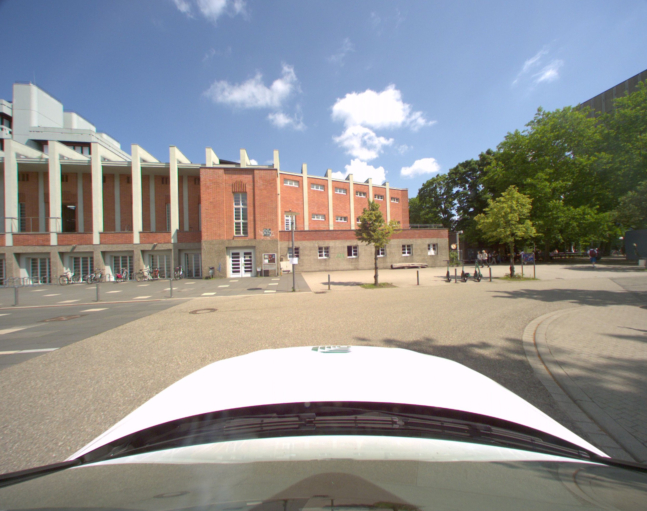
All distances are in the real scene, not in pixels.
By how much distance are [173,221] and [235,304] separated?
54.1 feet

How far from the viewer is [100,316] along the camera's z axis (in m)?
7.38

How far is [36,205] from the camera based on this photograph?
2155 cm

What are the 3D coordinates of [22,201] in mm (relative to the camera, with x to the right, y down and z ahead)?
(-26898, -4541, 21313)

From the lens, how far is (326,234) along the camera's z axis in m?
24.0

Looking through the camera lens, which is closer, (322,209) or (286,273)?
(286,273)

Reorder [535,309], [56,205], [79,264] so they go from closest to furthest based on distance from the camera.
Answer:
[535,309] < [56,205] < [79,264]

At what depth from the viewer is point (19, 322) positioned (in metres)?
6.95

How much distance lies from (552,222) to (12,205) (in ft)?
157

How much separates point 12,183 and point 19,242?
185 inches

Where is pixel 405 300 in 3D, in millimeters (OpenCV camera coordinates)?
(2685, 1585, 8422)

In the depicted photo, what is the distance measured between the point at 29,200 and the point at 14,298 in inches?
609

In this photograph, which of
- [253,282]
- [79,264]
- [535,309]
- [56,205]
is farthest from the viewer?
[79,264]

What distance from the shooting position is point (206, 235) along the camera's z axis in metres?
19.5

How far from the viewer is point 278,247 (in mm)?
20404

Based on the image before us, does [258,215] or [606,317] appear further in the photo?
[258,215]

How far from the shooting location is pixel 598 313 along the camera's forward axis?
18.5 ft

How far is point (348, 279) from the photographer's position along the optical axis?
16456 millimetres

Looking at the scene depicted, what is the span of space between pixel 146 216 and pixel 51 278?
814cm

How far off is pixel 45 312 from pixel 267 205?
1414cm

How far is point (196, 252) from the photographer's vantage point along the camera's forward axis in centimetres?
2172

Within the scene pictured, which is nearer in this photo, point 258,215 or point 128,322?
point 128,322

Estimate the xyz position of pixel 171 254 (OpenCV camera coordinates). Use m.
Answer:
(-13.56, 0.08, 21.00)
